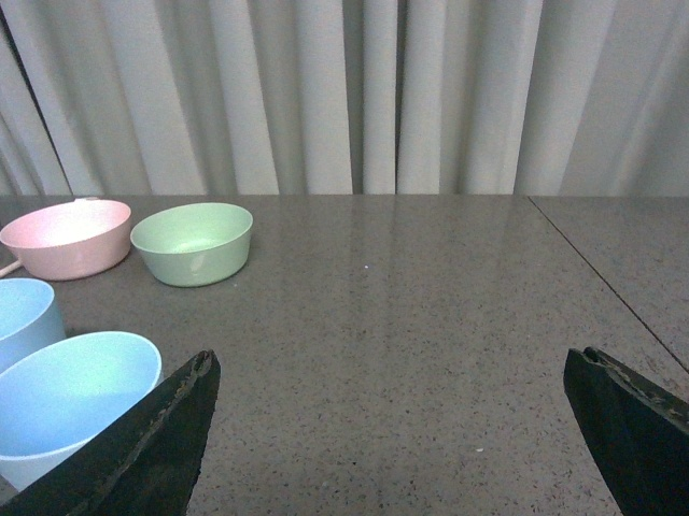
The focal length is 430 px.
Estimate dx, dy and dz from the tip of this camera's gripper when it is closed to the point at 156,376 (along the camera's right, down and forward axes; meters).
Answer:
(-0.096, 0.031, 0.099)

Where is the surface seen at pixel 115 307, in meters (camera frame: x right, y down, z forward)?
(-0.207, 0.041, 0.385)

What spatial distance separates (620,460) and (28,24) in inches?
27.93

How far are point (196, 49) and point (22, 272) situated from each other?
344 millimetres

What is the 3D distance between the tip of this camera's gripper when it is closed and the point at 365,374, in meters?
0.219

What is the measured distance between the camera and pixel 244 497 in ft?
0.760

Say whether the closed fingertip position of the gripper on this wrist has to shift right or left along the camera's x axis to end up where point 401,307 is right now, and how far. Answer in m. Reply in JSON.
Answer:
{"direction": "right", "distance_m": 0.042}

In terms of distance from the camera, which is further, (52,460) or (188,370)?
(52,460)

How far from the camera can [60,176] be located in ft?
2.083

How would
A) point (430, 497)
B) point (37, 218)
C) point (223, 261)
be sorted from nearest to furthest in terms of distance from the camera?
point (430, 497), point (223, 261), point (37, 218)

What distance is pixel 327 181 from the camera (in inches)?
24.66

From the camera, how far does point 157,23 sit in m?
0.521

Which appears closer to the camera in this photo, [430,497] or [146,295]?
[430,497]

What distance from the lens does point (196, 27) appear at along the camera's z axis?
1.780 ft

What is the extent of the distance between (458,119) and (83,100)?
0.526m

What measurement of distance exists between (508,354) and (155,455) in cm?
30.3

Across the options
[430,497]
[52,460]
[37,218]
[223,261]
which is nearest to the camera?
[52,460]

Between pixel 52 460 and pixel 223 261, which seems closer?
pixel 52 460

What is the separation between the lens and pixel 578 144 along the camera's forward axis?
0.619 m

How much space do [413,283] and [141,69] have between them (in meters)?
0.442

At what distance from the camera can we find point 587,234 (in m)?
0.508

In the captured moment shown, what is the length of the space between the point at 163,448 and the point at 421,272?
37.8 centimetres

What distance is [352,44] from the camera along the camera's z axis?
0.544 metres

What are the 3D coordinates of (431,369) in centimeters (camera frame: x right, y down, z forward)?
(6.3, 7.8, 31.5)

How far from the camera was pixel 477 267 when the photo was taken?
444 millimetres

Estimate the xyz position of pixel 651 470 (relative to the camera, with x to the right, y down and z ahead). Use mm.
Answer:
(55, 37, 76)

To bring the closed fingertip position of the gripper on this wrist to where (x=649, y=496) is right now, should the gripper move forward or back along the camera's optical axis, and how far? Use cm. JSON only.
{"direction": "back", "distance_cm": 2.4}
